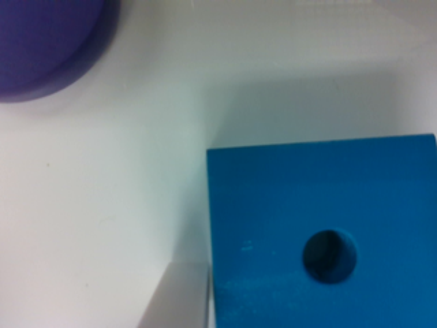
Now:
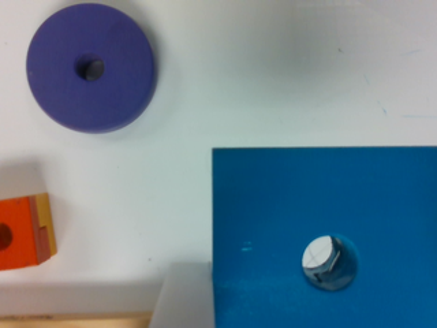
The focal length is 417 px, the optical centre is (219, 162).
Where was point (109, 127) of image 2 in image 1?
[29, 90]
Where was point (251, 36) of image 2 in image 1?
out of view
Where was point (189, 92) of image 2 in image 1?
[177, 33]
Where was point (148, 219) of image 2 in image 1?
[102, 257]
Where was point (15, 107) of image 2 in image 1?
out of view
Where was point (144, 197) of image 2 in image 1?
[95, 218]
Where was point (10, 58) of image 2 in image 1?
out of view
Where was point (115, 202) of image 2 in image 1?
[43, 228]
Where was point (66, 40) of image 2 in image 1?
out of view
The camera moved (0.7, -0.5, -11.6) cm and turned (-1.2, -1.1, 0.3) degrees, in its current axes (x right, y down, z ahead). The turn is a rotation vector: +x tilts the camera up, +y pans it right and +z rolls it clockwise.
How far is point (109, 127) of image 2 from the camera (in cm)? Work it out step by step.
Match in image 1: (29, 90)
Lens distortion: small
With the camera's turn undone = (29, 90) rotated by (1.2, 1.1, -0.3) degrees = (37, 83)
Disparity in x = 37 − 109 = -72 px
Pixels from centre = 37 − 219 = -182 px
Depth = (focal length × move right − pixels from centre × move ahead) / disparity = (417 × 0.7 − (-182) × (-11.6)) / (-72) = (291.9 − 2111.2) / (-72) = -1819.3 / (-72) = 25.3 cm
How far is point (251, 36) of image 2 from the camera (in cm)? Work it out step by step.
Match in image 1: out of view, so can't triangulate
Estimated depth ≈ 27.0 cm
